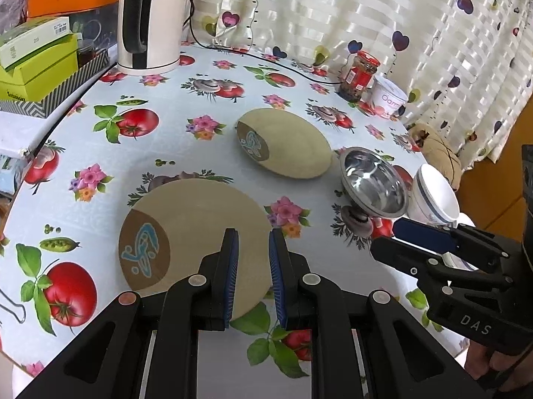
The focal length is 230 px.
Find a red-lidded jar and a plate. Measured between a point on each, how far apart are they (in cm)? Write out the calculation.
Red-lidded jar: at (365, 64), depth ≈ 45.1 cm
Plate: at (285, 143), depth ≈ 34.4 cm
Offset in the image plane ≈ 31.2 cm
Depth offset = 45.1 − 34.4 = 10.7 cm
Straight-line distance = √(offset in the image plane² + depth offset²) = √(31.2² + 10.7²) = 33.0 cm
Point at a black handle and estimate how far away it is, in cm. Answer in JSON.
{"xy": [131, 22], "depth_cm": 26.0}
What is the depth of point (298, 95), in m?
0.476
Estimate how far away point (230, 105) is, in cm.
38.2
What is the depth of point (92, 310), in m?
0.147
